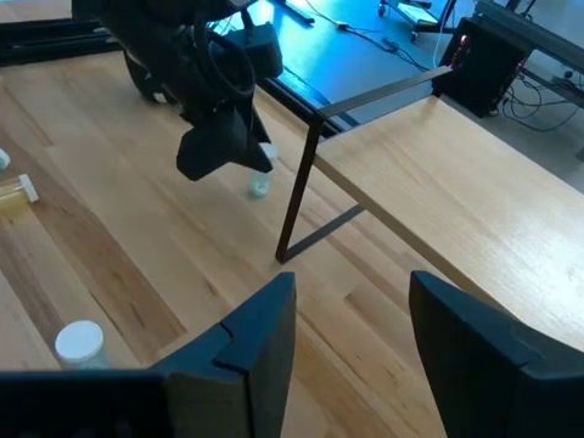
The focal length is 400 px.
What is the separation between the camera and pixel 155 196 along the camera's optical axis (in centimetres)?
44.3

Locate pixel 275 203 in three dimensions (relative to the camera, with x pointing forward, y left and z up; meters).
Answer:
(0.476, 0.018, 0.018)

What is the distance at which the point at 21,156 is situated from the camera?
44.4cm

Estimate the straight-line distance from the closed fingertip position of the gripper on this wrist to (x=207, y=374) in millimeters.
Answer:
59

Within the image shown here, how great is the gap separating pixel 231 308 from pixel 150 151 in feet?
0.764

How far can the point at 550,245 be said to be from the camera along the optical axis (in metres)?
0.292

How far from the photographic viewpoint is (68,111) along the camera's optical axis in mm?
508

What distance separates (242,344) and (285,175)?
1.489ft

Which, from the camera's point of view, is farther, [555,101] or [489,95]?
[555,101]

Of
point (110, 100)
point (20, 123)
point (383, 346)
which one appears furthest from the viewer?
point (110, 100)

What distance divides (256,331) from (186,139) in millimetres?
325

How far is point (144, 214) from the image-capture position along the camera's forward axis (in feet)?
1.390

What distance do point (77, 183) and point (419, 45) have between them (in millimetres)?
3516

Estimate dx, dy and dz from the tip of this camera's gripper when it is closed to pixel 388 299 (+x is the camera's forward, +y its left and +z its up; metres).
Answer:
(0.307, -0.085, -0.068)

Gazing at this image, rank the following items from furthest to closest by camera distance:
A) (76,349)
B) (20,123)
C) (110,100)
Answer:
(110,100) > (20,123) > (76,349)

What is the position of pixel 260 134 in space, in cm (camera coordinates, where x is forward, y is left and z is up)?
(45.2, 3.4, 9.6)

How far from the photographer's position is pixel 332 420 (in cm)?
32.2

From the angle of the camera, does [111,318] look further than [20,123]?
No

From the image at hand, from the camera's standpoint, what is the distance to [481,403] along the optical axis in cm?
6.7

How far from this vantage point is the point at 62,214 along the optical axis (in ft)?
1.323

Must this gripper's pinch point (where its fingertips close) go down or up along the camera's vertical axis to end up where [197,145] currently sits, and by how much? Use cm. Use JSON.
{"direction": "up", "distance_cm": 8.5}

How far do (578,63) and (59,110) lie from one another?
294.4cm

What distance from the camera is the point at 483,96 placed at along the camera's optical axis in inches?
104.57

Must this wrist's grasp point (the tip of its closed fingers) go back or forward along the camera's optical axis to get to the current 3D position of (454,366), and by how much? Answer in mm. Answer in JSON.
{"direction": "back", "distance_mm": 31}

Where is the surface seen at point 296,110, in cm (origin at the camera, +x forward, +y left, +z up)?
(61.2, -0.8, 16.8)

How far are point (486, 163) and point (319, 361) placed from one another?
0.237 meters

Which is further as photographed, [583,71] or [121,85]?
[583,71]
